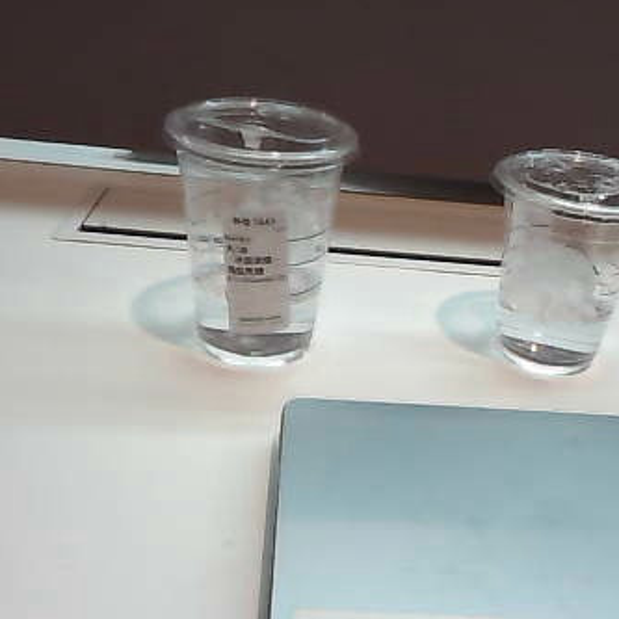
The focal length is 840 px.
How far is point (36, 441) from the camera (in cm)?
38.0
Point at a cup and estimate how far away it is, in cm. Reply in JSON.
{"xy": [263, 160], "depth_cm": 39.3}
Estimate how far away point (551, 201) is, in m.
0.425
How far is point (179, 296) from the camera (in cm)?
52.1
